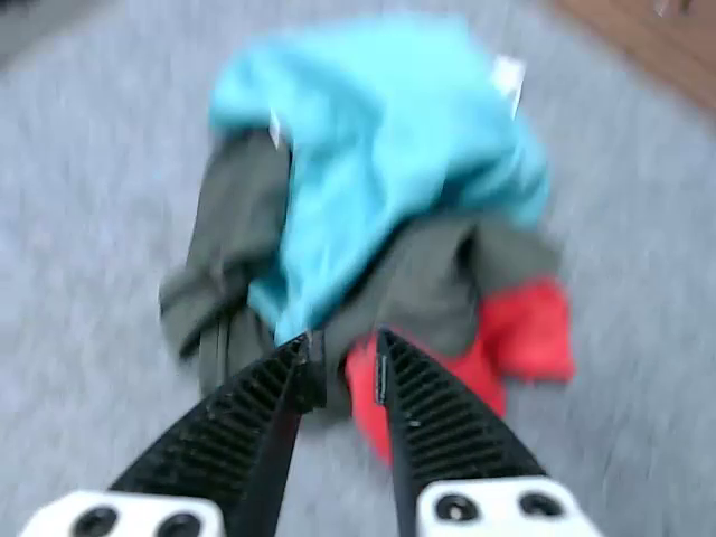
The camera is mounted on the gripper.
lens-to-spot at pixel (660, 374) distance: 31.9 cm.
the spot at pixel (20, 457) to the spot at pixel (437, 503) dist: 33.9 cm.
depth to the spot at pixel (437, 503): 7.4 cm.
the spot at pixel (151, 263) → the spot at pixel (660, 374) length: 33.5 cm.
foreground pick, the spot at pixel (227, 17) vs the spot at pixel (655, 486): The spot at pixel (655, 486).
